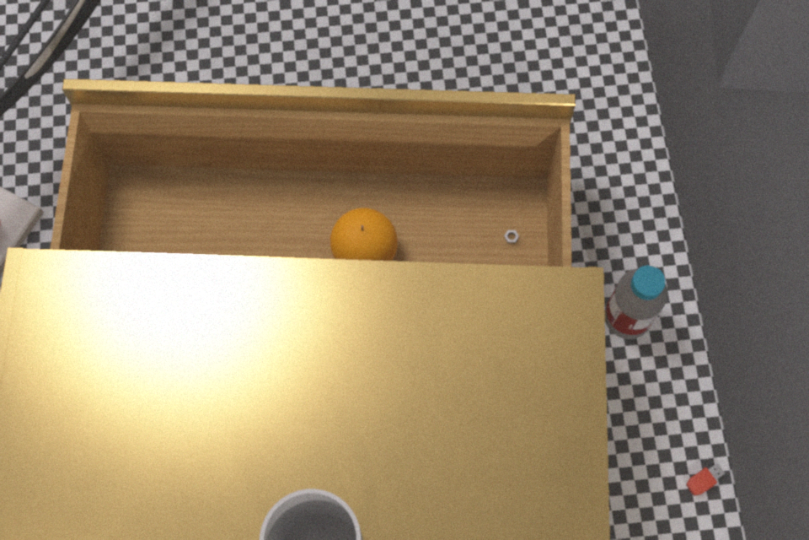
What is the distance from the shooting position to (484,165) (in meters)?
1.178

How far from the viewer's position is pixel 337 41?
1.278 metres

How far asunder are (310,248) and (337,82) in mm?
205

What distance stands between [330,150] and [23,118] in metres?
0.357

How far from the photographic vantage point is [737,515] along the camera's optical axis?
43.22 inches

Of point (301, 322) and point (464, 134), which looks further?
point (464, 134)

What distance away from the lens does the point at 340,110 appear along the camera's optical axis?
1091mm

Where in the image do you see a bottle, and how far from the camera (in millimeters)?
[636, 302], 1077 millimeters

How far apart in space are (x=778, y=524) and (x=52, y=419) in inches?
52.18

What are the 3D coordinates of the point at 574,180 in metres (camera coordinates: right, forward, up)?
(0.182, 1.218, 0.095)

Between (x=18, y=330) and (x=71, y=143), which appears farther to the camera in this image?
(x=71, y=143)

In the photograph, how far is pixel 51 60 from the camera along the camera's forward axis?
113.9cm

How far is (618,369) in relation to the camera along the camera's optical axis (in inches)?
45.17

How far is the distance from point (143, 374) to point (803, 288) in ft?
4.585

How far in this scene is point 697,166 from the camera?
82.31 inches

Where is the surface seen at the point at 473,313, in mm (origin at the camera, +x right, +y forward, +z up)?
(59, 980, -37)

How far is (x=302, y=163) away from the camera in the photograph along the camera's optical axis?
1188mm

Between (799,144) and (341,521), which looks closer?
(341,521)
